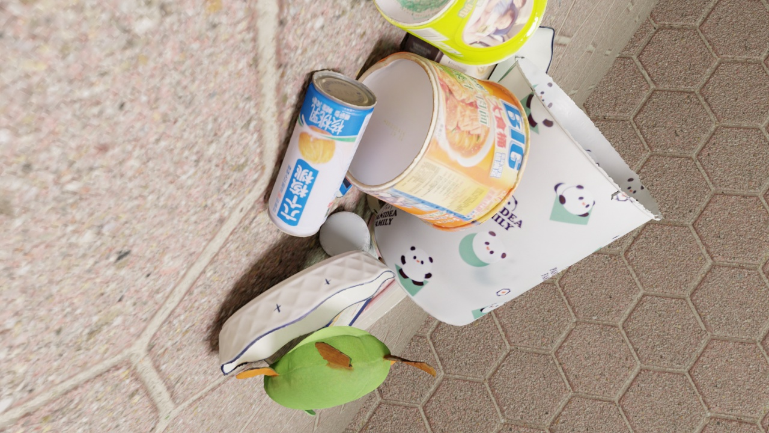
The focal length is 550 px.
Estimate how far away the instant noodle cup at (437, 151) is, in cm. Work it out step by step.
Opposite edges: (358, 79), (529, 141)
True size ≈ 16.3 cm
Apparent size = √((529 - 358)² + (141 - 79)²) = 182 px
Depth = focal length · true size / apparent size = 550 · 16.3 / 182 = 49.3 cm
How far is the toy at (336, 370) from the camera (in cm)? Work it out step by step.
Opposite edges: (237, 377), (435, 372)
True size ≈ 23.7 cm
Apparent size = √((435 - 237)² + (377 - 372)²) = 198 px
Depth = focal length · true size / apparent size = 550 · 23.7 / 198 = 65.8 cm
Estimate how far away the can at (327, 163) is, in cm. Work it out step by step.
Opposite edges: (348, 76), (288, 234)
True size ≈ 14.0 cm
Apparent size = √((348 - 288)² + (234 - 76)²) = 169 px
Depth = focal length · true size / apparent size = 550 · 14.0 / 169 = 45.6 cm
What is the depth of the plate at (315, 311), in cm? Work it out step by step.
Opposite edges: (218, 346), (392, 271)
True size ≈ 20.4 cm
Apparent size = √((392 - 218)² + (346 - 271)²) = 189 px
Depth = focal length · true size / apparent size = 550 · 20.4 / 189 = 59.4 cm
